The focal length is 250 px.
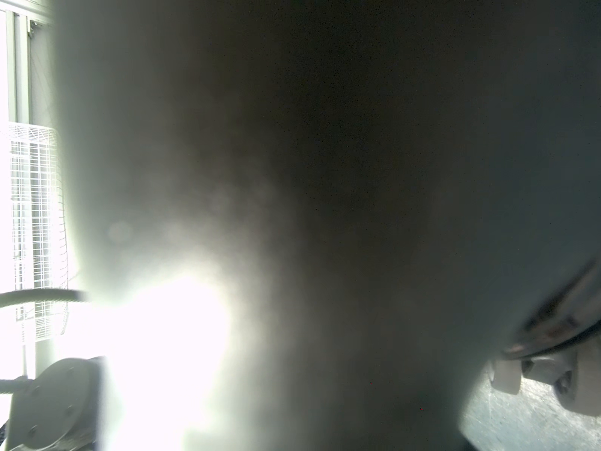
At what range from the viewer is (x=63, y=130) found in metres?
0.073

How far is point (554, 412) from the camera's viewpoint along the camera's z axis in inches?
7.79

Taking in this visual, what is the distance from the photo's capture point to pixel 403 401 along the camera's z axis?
0.247ft

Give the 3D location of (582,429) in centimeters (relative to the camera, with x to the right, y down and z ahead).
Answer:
(20.5, 13.9, 18.7)

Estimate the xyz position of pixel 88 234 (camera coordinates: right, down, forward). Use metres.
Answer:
(-0.069, 0.003, 0.081)

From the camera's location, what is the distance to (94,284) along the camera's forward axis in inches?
3.25

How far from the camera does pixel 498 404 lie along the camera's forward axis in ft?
0.736

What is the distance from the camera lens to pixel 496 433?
22.6 centimetres

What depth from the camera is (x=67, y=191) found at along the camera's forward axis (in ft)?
0.258

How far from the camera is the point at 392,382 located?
81 mm

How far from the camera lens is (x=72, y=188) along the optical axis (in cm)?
7.8

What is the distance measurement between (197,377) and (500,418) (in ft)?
0.904

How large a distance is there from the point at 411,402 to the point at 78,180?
0.120m

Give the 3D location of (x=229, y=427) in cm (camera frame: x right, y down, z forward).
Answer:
(-2.3, 6.1, 8.2)
